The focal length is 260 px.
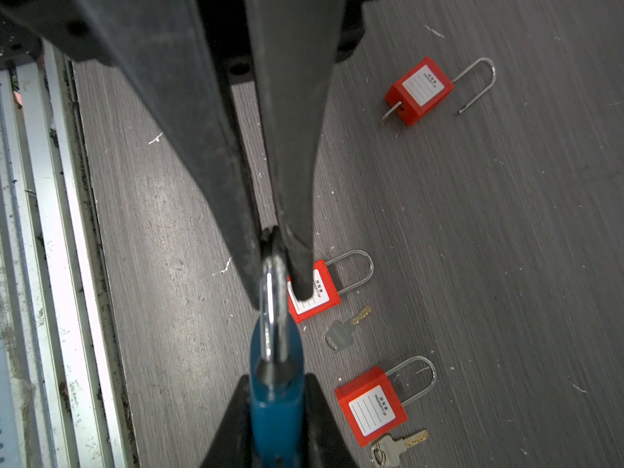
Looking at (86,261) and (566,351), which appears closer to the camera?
(86,261)

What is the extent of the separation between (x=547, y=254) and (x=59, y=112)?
49.6 centimetres

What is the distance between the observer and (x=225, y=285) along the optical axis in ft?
0.785

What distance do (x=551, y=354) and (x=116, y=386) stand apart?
0.396 m

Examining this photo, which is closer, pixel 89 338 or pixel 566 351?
pixel 89 338

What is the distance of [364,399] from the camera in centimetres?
22.3

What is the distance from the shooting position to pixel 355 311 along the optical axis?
25.1 centimetres

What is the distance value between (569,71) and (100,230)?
491 mm

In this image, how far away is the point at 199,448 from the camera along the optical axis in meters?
0.221

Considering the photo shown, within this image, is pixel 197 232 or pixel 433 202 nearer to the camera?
pixel 197 232

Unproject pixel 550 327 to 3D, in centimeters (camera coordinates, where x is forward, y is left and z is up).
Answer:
(27.1, -21.4, -8.0)

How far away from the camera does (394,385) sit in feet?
0.812

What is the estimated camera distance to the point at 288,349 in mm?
67

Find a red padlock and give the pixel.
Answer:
(328, 295)

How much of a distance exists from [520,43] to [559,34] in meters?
0.040

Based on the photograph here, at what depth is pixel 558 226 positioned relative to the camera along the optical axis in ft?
0.929

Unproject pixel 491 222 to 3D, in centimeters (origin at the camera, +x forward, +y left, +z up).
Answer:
(27.6, -16.7, 1.0)

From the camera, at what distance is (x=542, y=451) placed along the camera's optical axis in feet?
0.844
